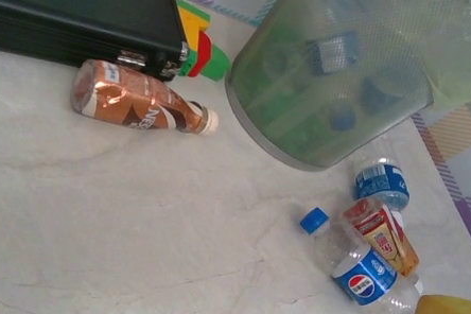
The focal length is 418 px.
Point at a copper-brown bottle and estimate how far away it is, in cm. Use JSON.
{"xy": [138, 100], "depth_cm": 40.6}
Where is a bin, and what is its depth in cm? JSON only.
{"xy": [332, 66], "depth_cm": 44.2}
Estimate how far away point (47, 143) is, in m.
0.391
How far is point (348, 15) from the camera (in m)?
0.408
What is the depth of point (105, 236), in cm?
37.2
